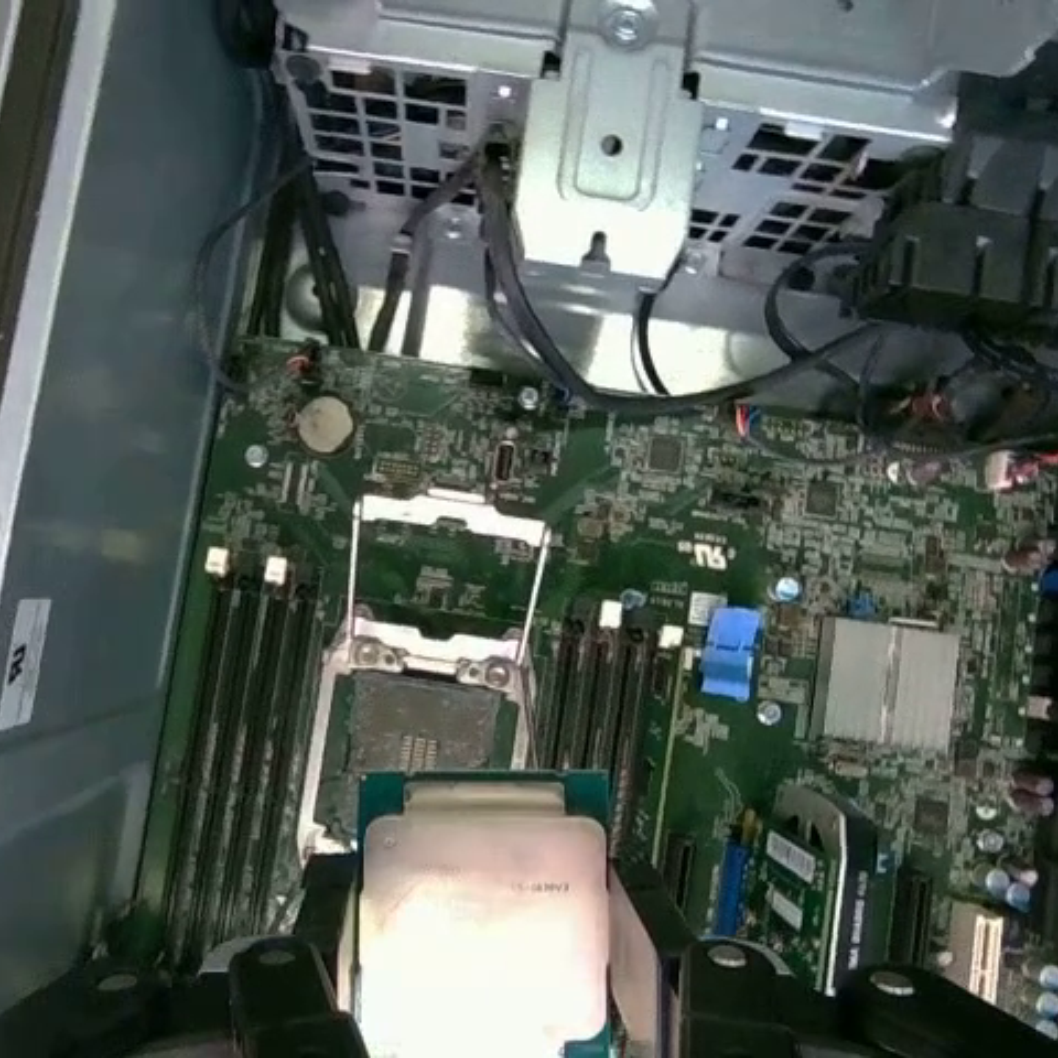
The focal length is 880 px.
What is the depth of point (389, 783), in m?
0.15
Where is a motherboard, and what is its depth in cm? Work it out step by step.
Location: (459, 571)
Opposite edges: (176, 651), (1025, 704)
Apparent size = sqrt((1025 - 176)**2 + (704 - 651)**2) = 851 px
True size ~ 30.1 cm
Depth = focal length * true size / apparent size = 880 * 30.1 / 851 = 31.1 cm
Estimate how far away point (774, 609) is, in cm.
31.1
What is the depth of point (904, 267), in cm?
24.5
